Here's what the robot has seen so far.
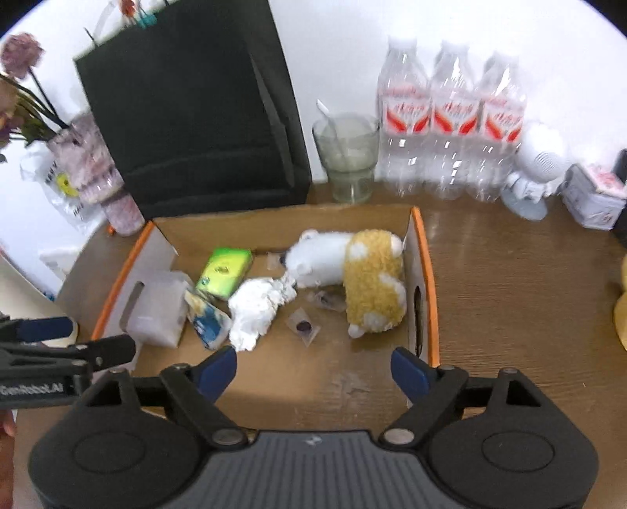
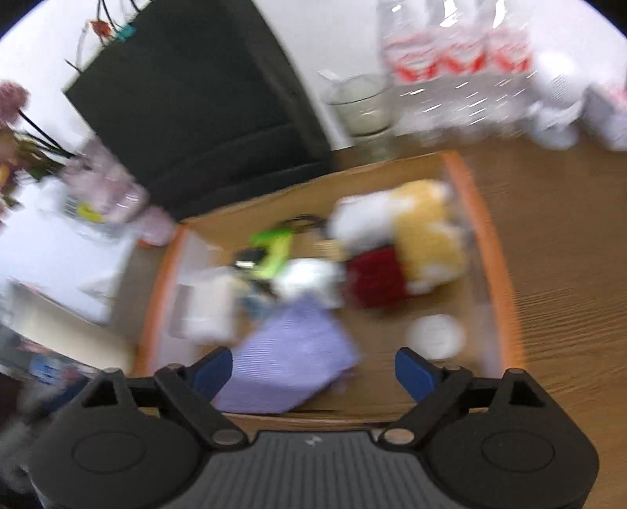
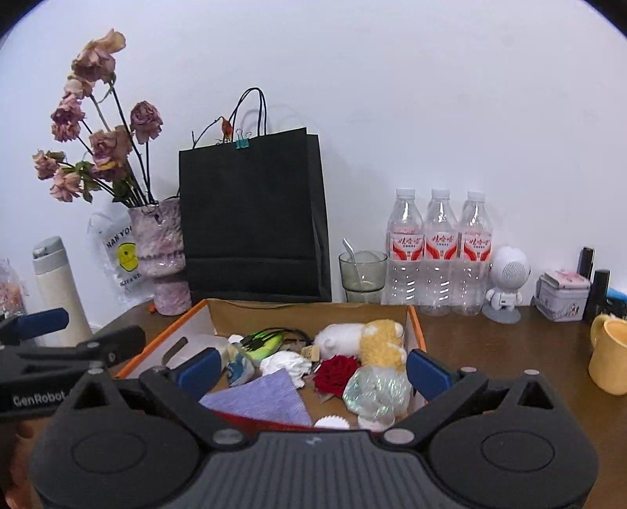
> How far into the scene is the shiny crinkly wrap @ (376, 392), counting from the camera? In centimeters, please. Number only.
26.8
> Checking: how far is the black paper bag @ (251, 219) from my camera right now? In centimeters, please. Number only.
45.4
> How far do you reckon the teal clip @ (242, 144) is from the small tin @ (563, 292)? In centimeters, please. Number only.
63.5
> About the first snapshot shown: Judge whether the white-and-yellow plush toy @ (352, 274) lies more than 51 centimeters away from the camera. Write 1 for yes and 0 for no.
0
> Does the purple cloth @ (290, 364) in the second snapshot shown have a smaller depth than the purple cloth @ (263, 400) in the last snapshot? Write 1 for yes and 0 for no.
1
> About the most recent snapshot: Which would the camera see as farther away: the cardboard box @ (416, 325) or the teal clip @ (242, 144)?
teal clip
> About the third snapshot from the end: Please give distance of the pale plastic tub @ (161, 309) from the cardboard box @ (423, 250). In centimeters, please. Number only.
27.5
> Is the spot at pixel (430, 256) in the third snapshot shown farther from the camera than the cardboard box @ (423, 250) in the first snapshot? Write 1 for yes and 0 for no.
1
